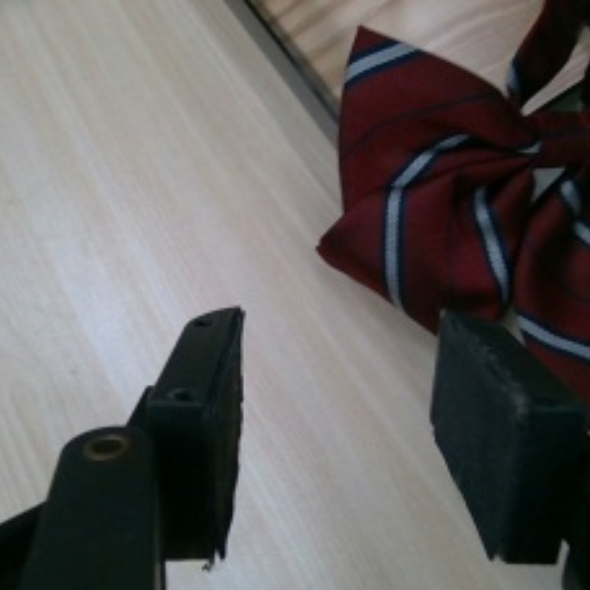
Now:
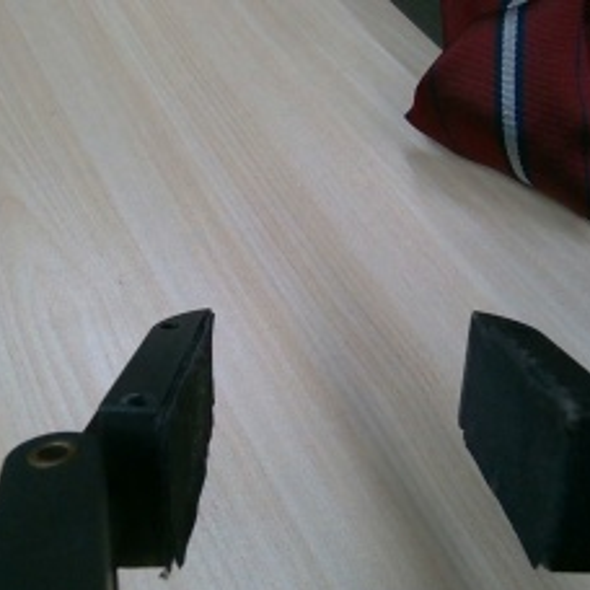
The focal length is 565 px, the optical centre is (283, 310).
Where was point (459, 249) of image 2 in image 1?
[355, 367]
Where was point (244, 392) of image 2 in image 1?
hidden
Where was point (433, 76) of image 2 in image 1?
[333, 235]
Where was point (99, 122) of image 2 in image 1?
[52, 216]
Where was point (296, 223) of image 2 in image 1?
hidden
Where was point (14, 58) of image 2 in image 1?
out of view
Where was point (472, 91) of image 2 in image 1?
[363, 252]
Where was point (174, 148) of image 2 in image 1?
[119, 249]
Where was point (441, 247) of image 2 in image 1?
[341, 363]
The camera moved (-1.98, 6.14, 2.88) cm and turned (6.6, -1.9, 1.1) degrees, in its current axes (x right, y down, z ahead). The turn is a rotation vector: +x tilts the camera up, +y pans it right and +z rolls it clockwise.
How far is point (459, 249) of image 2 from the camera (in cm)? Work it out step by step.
In image 1: (355, 367)
Lens distortion: small
Without the rotation = (355, 367) rotated by (-6.6, 1.9, -1.1) degrees = (377, 433)
Shift in y = 433 − 249 = 184 px
Pixels from centre = 433 − 310 = 123 px
Depth = (focal length × move down − pixels from centre × move ahead) ÷ shift = (565 × 6.14 − 123 × 2.88) ÷ 184 = (3469.1 − 354.24) ÷ 184 = 3114.86 ÷ 184 = 16.9 cm
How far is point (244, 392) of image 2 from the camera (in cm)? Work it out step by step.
In image 1: hidden, so can't triangulate
Estimated depth ≈ 17.2 cm
